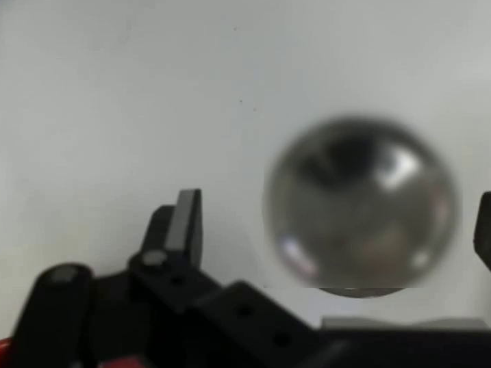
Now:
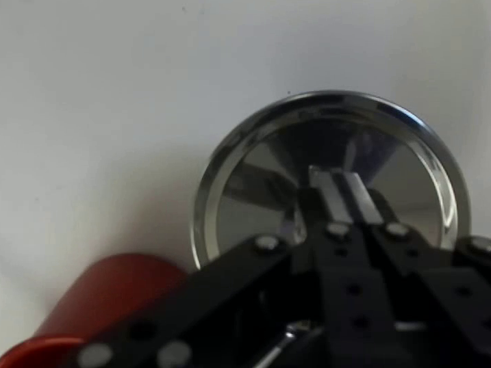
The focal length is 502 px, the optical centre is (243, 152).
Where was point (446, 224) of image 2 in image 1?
hidden
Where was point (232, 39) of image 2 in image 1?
[275, 140]
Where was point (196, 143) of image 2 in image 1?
[215, 212]
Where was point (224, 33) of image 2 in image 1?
[271, 133]
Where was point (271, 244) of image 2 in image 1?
on the gripper
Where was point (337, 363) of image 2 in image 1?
on the gripper
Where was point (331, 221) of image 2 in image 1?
on the gripper
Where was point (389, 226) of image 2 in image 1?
on the gripper
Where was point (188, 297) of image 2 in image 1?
on the gripper
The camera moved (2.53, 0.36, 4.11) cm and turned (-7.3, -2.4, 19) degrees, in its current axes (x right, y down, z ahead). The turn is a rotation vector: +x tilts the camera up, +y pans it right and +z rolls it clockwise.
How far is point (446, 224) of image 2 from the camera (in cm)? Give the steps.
In image 1: hidden, so can't triangulate
Depth by eye ≈ 18.2 cm
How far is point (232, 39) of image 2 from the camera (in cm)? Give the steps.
In image 1: (275, 140)
Lens distortion: small
With the camera's turn undone = (275, 140) rotated by (7.3, 2.4, -19) degrees = (280, 63)
Shift in x = 280 − 232 = 48 px
Pixels from centre = 280 − 243 = 37 px
Depth = (focal length × move right − pixels from centre × move ahead) ÷ shift = (502 × 2.53 − 37 × 4.11) ÷ 48 = (1270.06 − 152.07) ÷ 48 = 1117.99 ÷ 48 = 23.3 cm
